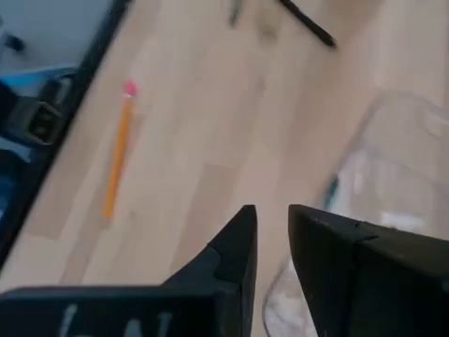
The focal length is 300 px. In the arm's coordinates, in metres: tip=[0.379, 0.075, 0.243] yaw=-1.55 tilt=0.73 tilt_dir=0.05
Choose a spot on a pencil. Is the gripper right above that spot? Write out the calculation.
Pencil: pixel (130, 87)
Going straight down, the gripper lands at: (264, 264)
Gap right in the image ≈ -0.182 m
Gap up in the image ≈ 0.234 m
Image right, in the arm's axes = (cos(yaw), sin(yaw)) = (cos(-1.55), sin(-1.55)) = (0.021, -1.000)
Image up, in the arm's axes = (-sin(yaw), cos(yaw)) = (1.000, 0.021)
Move = gap right * image right + gap up * image up = -0.182 * (0.021, -1.000) + 0.234 * (1.000, 0.021) = (0.230, 0.187) m
Target = tip + move = (0.379, 0.075) + (0.230, 0.187) = (0.609, 0.262) m
Length of the move = sqrt(0.230^2 + 0.187^2) = 0.296 m
Lined up (within 0.02 m)? 0.296 >= 0.02, so no
